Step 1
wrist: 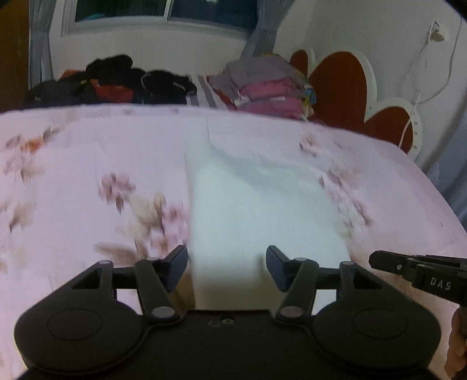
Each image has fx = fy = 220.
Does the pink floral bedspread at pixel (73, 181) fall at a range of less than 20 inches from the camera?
yes
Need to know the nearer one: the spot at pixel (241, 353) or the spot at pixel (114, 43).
the spot at pixel (241, 353)
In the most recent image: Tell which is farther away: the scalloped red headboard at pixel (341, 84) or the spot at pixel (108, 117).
the scalloped red headboard at pixel (341, 84)
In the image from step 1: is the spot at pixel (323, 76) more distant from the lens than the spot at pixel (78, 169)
yes
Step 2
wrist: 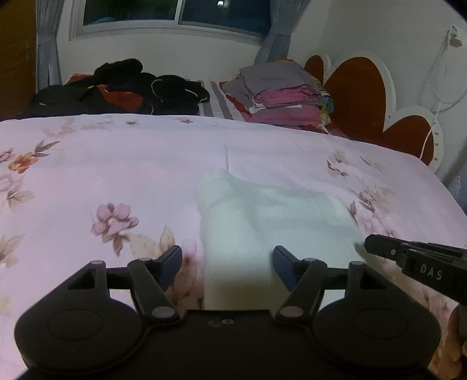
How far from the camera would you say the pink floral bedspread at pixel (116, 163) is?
approximately 10.4 inches
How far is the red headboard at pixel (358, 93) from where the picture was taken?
approximately 42.5 inches
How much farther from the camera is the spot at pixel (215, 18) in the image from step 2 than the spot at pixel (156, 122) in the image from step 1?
35.6 inches
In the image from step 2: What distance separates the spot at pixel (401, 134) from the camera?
approximately 32.9 inches
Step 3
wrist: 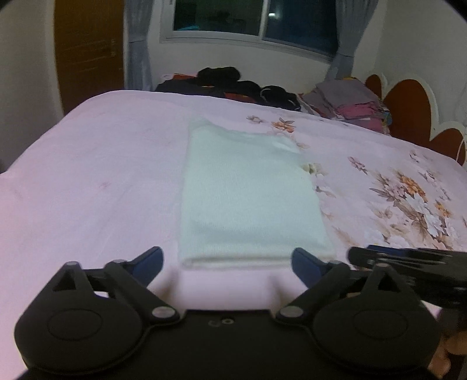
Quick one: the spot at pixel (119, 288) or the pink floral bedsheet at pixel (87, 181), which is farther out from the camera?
the pink floral bedsheet at pixel (87, 181)
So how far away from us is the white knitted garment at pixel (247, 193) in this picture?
approximately 10.1 inches
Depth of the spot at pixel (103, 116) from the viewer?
approximately 17.0 inches
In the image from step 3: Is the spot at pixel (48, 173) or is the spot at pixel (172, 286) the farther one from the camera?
the spot at pixel (48, 173)
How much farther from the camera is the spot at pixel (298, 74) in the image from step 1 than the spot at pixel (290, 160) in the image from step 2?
36.2 inches
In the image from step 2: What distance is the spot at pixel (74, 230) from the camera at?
approximately 7.1 inches
